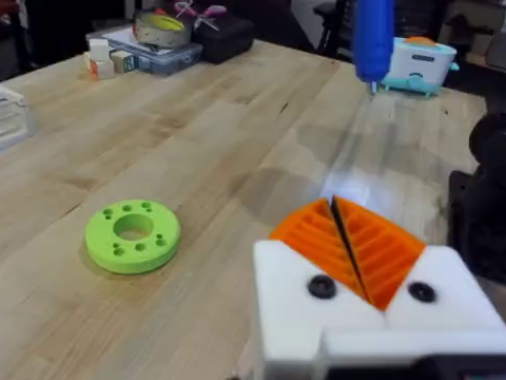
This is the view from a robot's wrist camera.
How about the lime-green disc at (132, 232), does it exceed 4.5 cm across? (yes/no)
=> Yes.
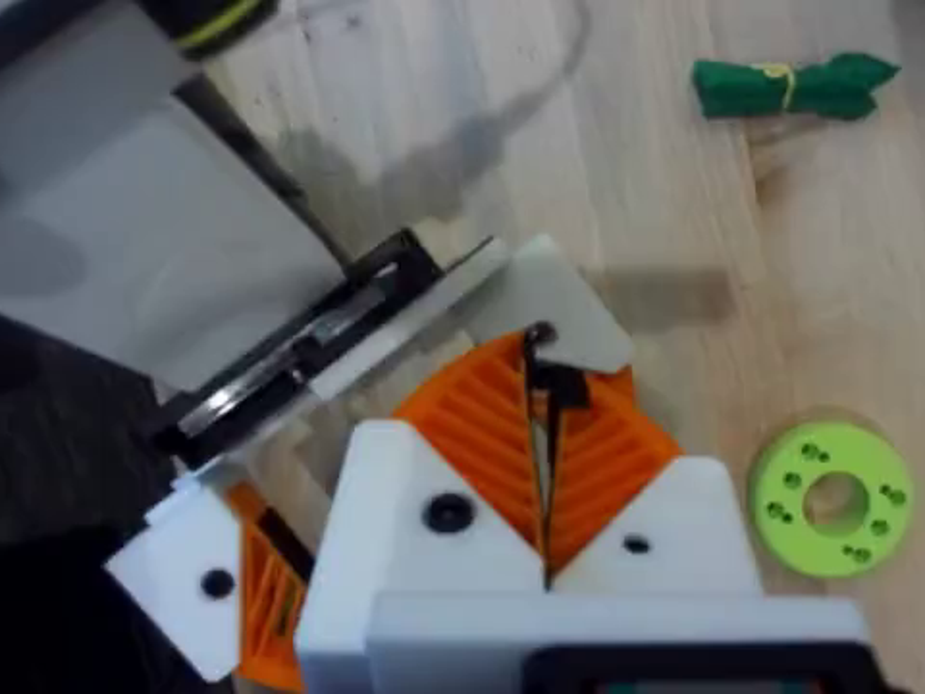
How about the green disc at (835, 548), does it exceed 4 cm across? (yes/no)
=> Yes.
